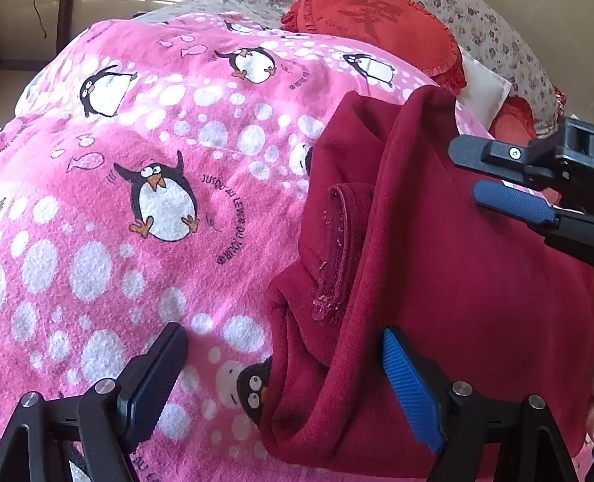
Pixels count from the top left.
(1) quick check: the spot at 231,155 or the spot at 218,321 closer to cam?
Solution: The spot at 218,321, by the look of it.
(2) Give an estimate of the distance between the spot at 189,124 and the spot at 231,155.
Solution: Looks like 3.4 cm.
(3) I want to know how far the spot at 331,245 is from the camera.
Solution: The spot at 331,245 sits about 13.0 cm away.
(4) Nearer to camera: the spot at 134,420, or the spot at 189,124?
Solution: The closer one is the spot at 134,420.
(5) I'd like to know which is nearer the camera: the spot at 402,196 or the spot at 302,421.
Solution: The spot at 302,421, I think.
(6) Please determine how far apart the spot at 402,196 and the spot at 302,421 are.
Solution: It comes to 11.2 cm.
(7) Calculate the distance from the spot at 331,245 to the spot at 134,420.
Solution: Best guess: 10.4 cm.
